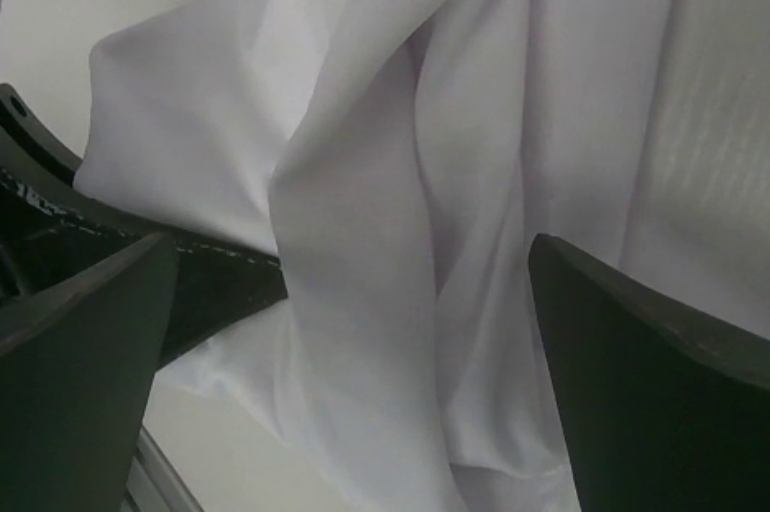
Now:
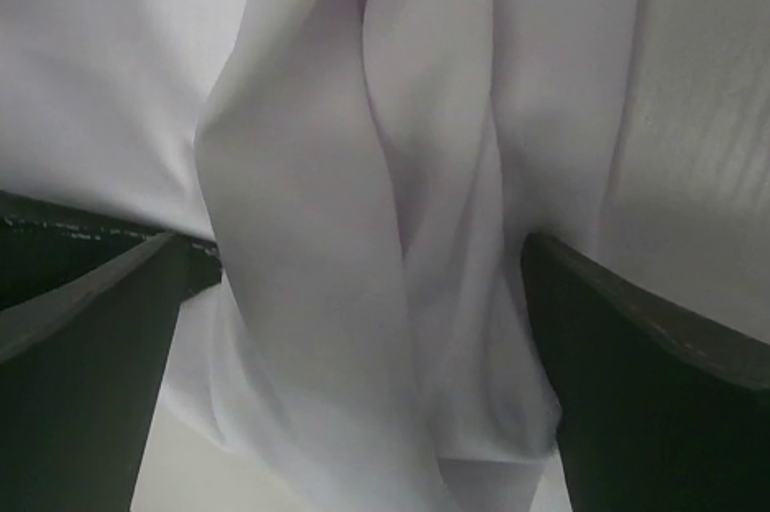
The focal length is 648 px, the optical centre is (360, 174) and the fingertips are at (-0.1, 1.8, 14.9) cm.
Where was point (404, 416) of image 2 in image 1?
[424, 423]
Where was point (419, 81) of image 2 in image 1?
[459, 145]
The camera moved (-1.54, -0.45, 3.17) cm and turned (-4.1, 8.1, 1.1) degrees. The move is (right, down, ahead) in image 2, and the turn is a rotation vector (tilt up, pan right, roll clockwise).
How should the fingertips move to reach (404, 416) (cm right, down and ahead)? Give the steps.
Match in image 1: (424, 423)
Lens distortion: small
With the camera's turn undone = (424, 423) rotated by (4.1, -8.1, -1.1) degrees = (336, 370)
Parallax in x = 336 - 404 = -68 px
Pixels from centre = 336 - 360 = -24 px
Depth = (focal length * move right - pixels from centre * move ahead) / parallax = (648 * (-1.54) - (-24) * 3.17) / (-68) = (-997.92 - (-76.08)) / (-68) = -921.84 / (-68) = 13.6 cm
Right of the camera = (x - centre x) * depth / focal length = (404 - 360) * 13.6 / 648 = 0.9 cm
Down from the camera = (y - centre y) * depth / focal length = (416 - 174) * 13.6 / 648 = 5.1 cm
Offset = (right, down, depth) - fingertips = (0.9, 5.1, 13.6) - (-0.1, 1.8, 14.9) = (1.0, 3.3, -1.3) cm
Would closing now pinch that exact spot? maybe
